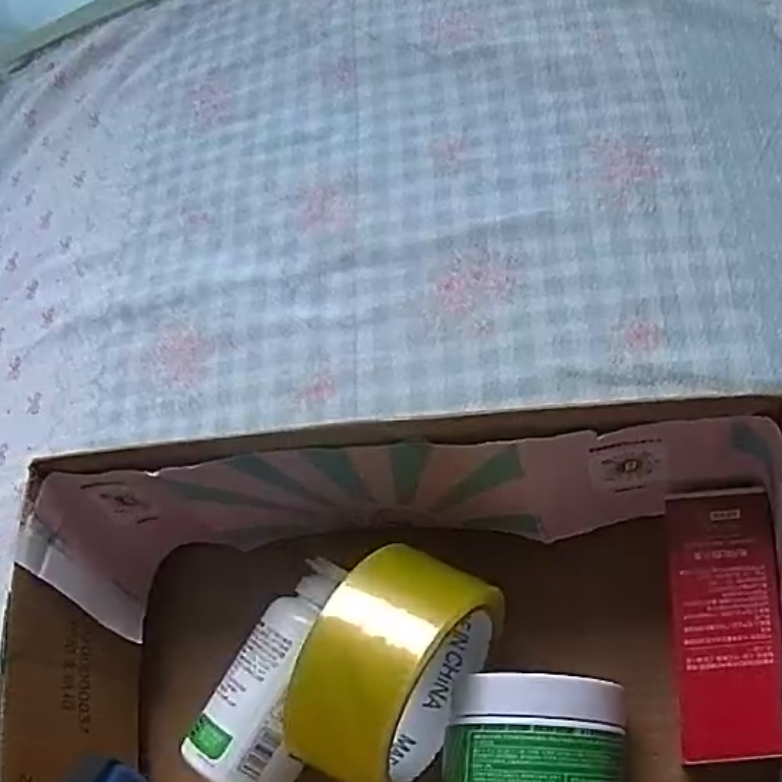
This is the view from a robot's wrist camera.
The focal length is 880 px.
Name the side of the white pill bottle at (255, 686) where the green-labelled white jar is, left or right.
Right
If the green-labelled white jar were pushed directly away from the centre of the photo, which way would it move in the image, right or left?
Right
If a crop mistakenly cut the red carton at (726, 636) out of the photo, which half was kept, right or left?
Left
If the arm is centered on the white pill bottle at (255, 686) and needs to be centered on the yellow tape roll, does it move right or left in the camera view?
Right
